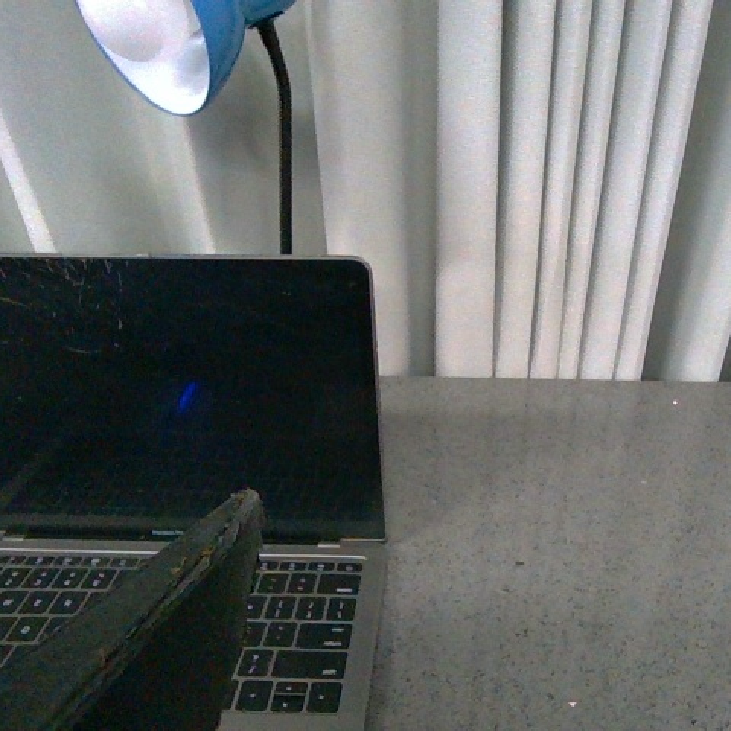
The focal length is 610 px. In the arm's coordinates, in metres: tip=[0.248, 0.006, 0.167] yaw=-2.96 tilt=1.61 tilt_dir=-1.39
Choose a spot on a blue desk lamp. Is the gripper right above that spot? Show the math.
Blue desk lamp: pixel (169, 47)
Spot straight below the gripper: below the picture
Gap right in the picture ≈ -0.176 m
Gap up in the picture ≈ 0.328 m
Picture right, in the arm's axes = (cos(yaw), sin(yaw)) = (cos(-2.96), sin(-2.96)) = (-0.984, -0.181)
Picture up, in the arm's axes = (-sin(yaw), cos(yaw)) = (0.181, -0.984)
Move = gap right × picture right + gap up × picture up = -0.176 × (-0.984, -0.181) + 0.328 × (0.181, -0.984) = (0.233, -0.291) m
New position = tip + move = (0.248, 0.006) + (0.233, -0.291) = (0.481, -0.285) m
Distance to move = √(0.233² + (-0.291)²) = 0.373 m
Lined up (within 0.02 m)? 0.373 ≥ 0.02, so no
